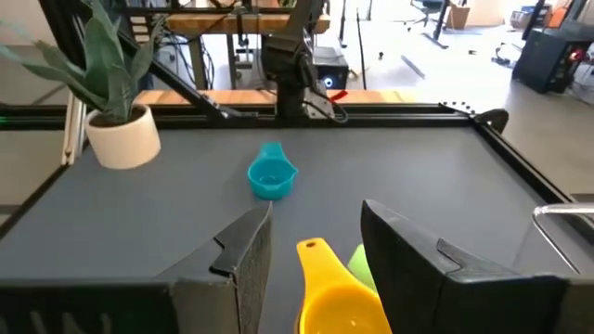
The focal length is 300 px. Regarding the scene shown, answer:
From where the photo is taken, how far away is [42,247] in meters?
0.342

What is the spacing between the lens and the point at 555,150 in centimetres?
200.0

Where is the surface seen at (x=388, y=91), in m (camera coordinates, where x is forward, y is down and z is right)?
(0.690, -0.173, 0.211)

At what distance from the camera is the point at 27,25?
2.877 metres

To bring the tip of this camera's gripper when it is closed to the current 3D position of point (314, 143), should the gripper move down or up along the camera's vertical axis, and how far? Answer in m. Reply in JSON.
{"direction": "up", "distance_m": 0.059}

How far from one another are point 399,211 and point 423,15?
4435 mm

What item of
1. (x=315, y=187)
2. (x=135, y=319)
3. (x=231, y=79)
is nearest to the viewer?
(x=135, y=319)

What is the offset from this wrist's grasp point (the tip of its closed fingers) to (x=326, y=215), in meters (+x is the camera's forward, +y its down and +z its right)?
(0.281, 0.045, 0.028)

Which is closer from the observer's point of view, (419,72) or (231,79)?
(231,79)

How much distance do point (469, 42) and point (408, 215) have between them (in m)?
4.293

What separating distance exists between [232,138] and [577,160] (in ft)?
7.776

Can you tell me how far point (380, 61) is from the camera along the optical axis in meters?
3.270

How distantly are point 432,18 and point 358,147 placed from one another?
437.5cm

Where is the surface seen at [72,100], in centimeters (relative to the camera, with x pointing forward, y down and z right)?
(48.4, -10.7, -36.3)

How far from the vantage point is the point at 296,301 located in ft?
0.979

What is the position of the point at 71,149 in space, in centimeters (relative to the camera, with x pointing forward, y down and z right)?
(47.4, -2.7, -35.9)

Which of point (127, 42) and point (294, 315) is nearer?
point (294, 315)

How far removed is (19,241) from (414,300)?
0.450 meters

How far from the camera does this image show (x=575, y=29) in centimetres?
272.2

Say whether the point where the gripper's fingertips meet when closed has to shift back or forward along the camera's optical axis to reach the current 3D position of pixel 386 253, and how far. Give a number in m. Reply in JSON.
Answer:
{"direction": "back", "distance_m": 0.026}

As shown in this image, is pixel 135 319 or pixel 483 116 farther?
pixel 483 116

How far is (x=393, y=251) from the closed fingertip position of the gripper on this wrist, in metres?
0.034

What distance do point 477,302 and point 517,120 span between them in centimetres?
284.4

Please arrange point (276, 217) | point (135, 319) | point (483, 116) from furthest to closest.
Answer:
point (483, 116) > point (276, 217) > point (135, 319)

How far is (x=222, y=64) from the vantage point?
225.3 centimetres

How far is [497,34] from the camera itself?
4035 millimetres

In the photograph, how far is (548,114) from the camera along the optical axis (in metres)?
2.408
